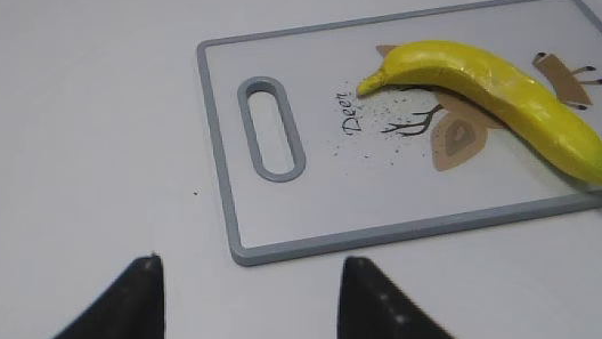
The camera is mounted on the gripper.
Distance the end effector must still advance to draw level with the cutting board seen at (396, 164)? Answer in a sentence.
The approach depth from the fingertips to the cutting board seen at (396, 164) is about 11.2 inches.
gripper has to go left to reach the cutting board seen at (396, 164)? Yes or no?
No
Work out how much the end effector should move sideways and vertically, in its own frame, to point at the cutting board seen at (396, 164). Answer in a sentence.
The alignment correction needed for the cutting board seen at (396, 164) in the gripper's frame is 4.4 inches right and 3.2 inches down.
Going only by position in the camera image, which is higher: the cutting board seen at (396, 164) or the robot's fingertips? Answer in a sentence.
In the camera image, the cutting board seen at (396, 164) appears higher than the robot's fingertips.
